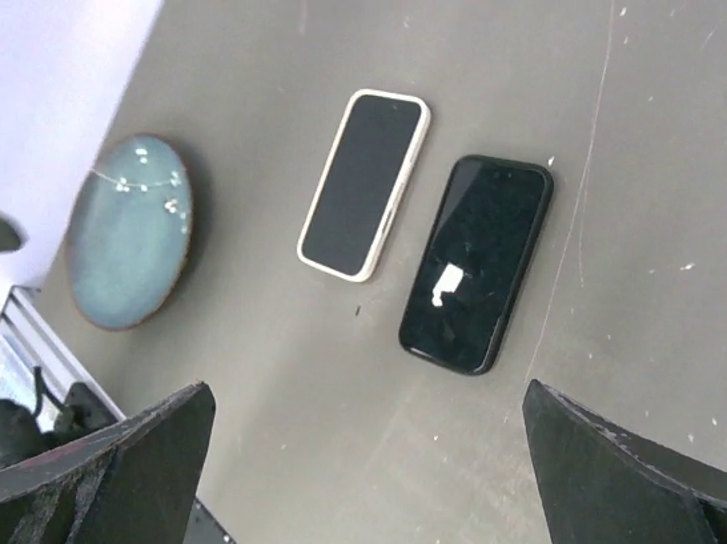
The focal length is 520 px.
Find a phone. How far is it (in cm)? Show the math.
Pixel: (478, 261)
Opposite edges: (440, 365), (509, 160)
Apparent size = √((509 - 440)² + (365 - 160)²) = 216 px
Real size ≈ 15.3 cm
Depth = focal length · real size / apparent size = 520 · 15.3 / 216 = 36.8 cm
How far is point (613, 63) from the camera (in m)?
0.347
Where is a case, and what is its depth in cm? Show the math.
Pixel: (362, 181)
Opposite edges: (329, 275), (396, 94)
Apparent size = √((396 - 329)² + (275 - 94)²) = 193 px
Real size ≈ 15.4 cm
Depth = focal length · real size / apparent size = 520 · 15.4 / 193 = 41.5 cm
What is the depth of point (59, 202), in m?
0.674
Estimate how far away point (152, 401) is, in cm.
53.6
